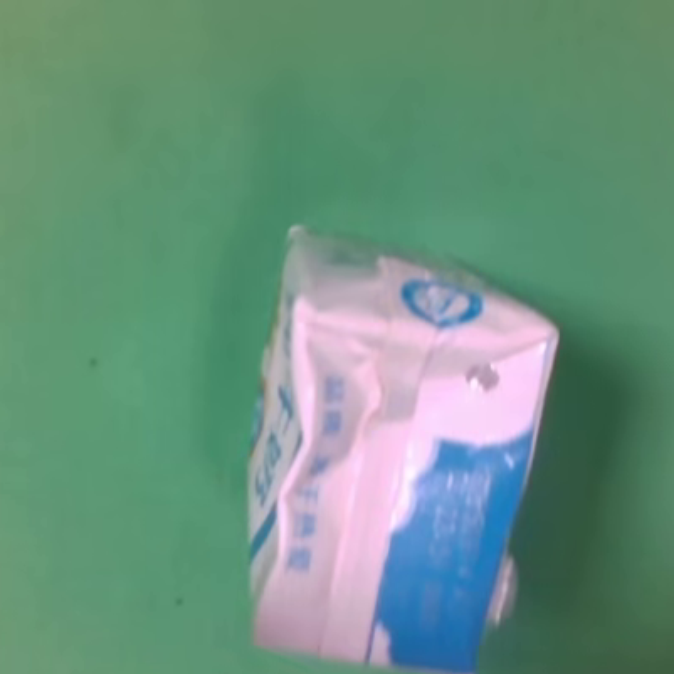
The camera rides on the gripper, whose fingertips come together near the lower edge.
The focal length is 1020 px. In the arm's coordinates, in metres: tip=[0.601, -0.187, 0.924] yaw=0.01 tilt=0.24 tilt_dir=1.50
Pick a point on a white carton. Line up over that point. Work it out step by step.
White carton: pixel (405, 373)
Where the gripper would land: (319, 532)
Error right in the image ≈ 0.014 m
Error up in the image ≈ 0.027 m
Image right, in the arm's axes = (cos(yaw), sin(yaw)) = (cos(0.01), sin(0.01)) = (1.000, 0.010)
Image up, in the arm's axes = (-sin(yaw), cos(yaw)) = (-0.010, 1.000)
Move = error right · image right + error up · image up = 0.014 · (1.000, 0.010) + 0.027 · (-0.010, 1.000) = (0.014, 0.027) m
New position = tip + move = (0.601, -0.187) + (0.014, 0.027) = (0.615, -0.160) m
Length of the move = √(0.014² + 0.027²) = 0.030 m
Lined up already (within 0.02 m)? 0.030 ≥ 0.02, so no
